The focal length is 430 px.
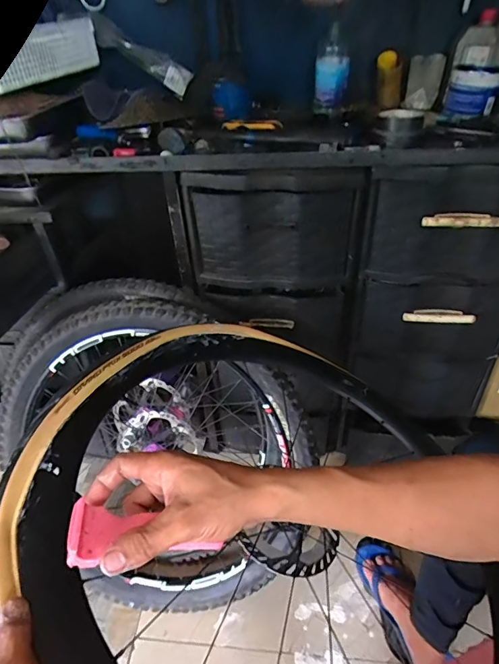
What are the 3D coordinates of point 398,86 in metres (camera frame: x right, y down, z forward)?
(0.349, -0.575, 0.999)

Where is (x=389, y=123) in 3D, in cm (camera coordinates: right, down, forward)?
(24.5, -36.6, 74.9)

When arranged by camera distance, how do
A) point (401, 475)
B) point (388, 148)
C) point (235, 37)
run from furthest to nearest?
point (235, 37), point (388, 148), point (401, 475)

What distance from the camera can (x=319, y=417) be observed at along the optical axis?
1178 mm

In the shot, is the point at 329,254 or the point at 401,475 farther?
the point at 329,254

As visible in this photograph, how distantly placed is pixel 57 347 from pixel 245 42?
2.562ft

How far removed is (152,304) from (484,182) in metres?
0.64

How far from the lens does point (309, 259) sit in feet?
2.85

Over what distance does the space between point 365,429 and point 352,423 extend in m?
0.04

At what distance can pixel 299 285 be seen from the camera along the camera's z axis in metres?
0.90

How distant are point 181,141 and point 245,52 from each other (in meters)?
0.35

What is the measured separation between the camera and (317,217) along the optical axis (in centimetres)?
80.9

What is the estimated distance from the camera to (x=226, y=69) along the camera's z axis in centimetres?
101.4

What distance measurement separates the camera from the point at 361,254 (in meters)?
0.86

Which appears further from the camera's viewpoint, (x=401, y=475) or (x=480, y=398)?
(x=480, y=398)

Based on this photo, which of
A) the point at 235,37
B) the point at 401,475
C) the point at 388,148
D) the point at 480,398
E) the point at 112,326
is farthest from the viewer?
the point at 480,398

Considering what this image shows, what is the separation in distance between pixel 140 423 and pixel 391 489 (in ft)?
2.28

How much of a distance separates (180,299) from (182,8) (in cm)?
66.8

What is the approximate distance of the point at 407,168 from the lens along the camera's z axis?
0.74m

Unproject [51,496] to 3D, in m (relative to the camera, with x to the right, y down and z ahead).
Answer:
(-0.199, 0.166, 0.429)

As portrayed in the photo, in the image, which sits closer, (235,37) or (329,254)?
(329,254)

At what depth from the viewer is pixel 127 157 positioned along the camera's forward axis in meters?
0.76

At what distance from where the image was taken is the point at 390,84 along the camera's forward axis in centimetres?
100.5
